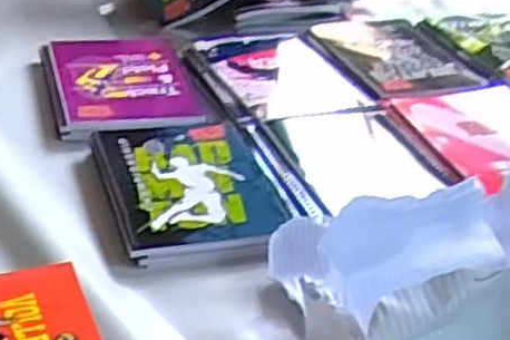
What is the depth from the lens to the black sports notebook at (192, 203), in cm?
74.9
